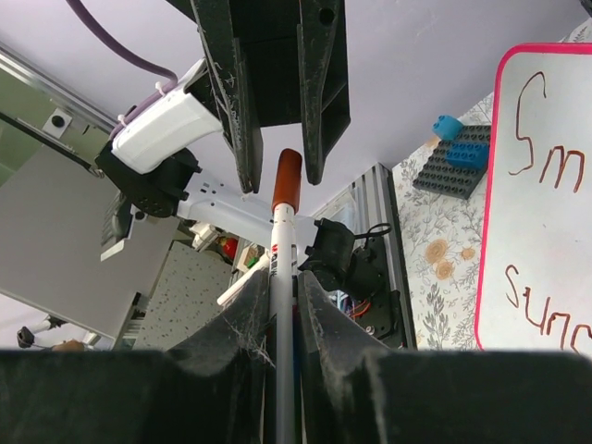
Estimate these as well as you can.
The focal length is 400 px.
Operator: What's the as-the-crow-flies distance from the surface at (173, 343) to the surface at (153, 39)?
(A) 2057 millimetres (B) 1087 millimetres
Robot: A
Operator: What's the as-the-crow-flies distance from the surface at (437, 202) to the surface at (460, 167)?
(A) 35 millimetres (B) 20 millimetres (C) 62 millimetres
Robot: C
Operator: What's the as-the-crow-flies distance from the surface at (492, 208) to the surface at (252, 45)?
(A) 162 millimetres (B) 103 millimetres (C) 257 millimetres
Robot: C
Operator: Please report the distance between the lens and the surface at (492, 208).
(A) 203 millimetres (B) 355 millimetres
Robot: B
